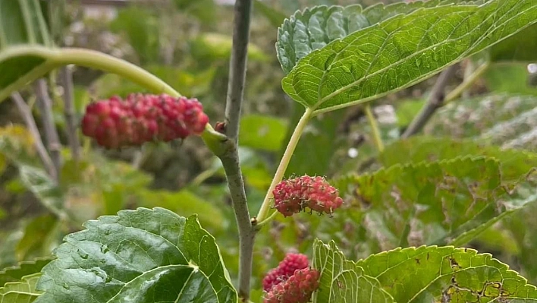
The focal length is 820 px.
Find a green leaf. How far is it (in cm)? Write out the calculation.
Location: (428, 200)
Edges: (352, 206), (532, 200)
Apparent span = sqrt((532 - 352)**2 + (206 - 200)**2) = 180 px
True span ~ 5.5 cm
Depth = focal length * true span / apparent span = 820 * 5.5 / 180 = 25.1 cm
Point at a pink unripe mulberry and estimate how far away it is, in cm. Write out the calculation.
Location: (142, 119)
Edges: (82, 124), (206, 115)
Apparent span = sqrt((206 - 82)**2 + (124 - 115)**2) = 124 px
True span ~ 2.7 cm
Depth = focal length * true span / apparent span = 820 * 2.7 / 124 = 17.9 cm
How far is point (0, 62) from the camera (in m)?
0.198
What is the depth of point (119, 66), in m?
0.195
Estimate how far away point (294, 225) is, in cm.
28.4
